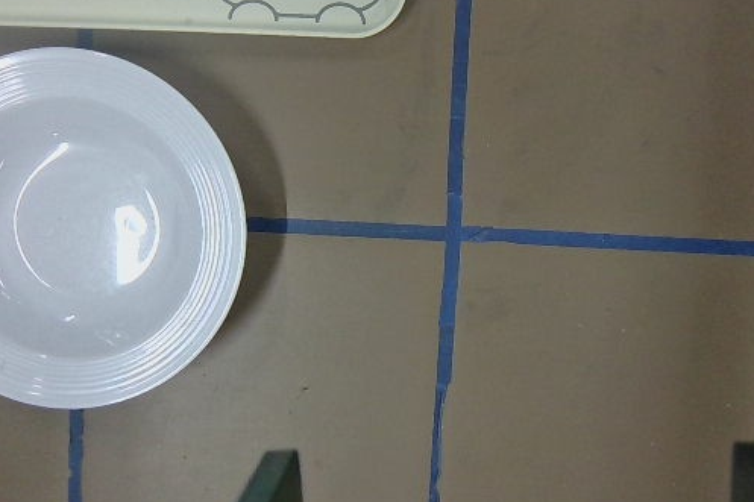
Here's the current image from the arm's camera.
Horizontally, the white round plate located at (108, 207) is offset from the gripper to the left.
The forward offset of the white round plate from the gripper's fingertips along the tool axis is thirty centimetres.
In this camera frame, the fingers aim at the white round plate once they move up.
